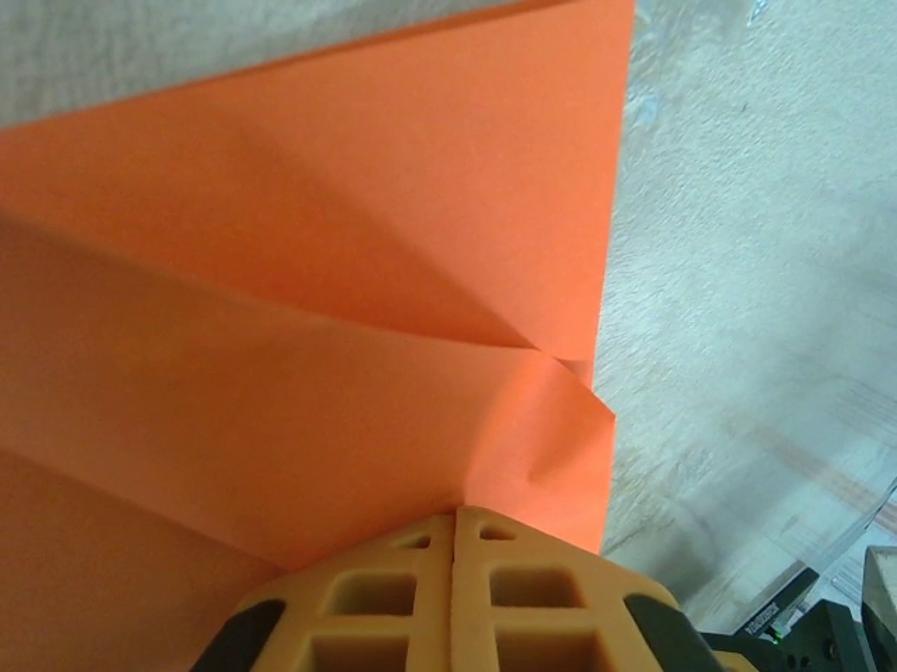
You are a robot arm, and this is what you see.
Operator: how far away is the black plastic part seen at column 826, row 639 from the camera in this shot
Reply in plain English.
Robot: Depth: 18.2 cm.
